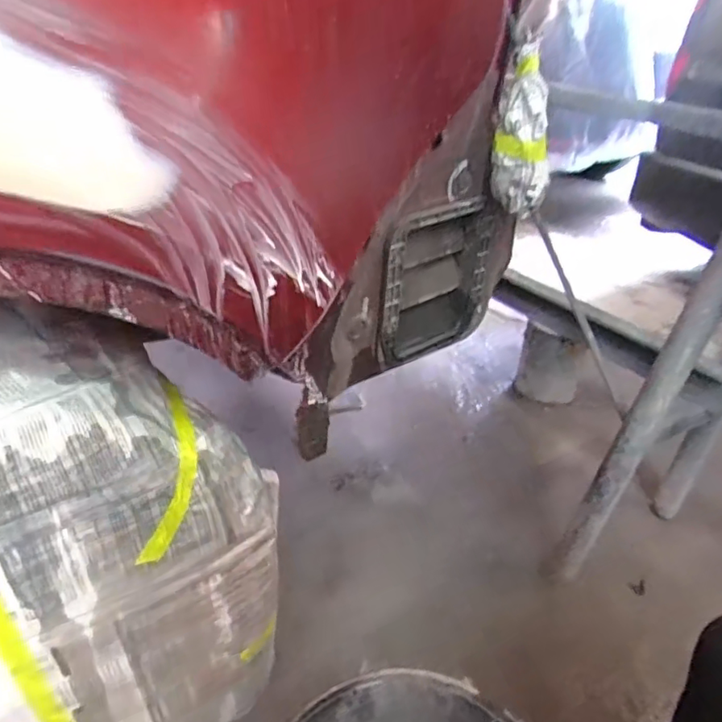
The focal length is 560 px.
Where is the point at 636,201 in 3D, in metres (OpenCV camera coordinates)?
(0.958, -0.557, 1.932)

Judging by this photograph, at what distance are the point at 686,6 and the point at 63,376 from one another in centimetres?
205.9

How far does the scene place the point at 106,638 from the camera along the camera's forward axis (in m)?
0.468

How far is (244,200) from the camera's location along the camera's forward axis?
0.359m

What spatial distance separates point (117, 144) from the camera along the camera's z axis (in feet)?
0.971

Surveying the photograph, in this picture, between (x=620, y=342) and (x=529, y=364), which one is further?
(x=529, y=364)

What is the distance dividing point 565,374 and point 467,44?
1062mm

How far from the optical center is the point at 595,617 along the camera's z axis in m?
1.015

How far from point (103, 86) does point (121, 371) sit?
22.8cm

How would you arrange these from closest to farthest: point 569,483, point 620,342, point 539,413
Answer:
point 620,342 → point 569,483 → point 539,413

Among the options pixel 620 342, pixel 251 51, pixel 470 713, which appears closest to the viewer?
pixel 251 51

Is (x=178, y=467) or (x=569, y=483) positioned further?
(x=569, y=483)

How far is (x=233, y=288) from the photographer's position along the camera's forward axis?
14.49 inches

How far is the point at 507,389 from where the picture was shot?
148.1cm

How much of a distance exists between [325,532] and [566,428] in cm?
59.1

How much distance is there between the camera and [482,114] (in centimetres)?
54.0

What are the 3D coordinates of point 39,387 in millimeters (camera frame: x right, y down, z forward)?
(-222, 18, 383)

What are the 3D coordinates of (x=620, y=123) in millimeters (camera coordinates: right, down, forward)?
(966, -885, 2070)

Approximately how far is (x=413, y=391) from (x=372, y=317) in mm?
888

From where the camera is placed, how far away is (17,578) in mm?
391

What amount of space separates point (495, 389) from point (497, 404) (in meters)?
0.066

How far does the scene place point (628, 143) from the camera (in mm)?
2175

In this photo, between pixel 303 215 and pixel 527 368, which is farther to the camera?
pixel 527 368
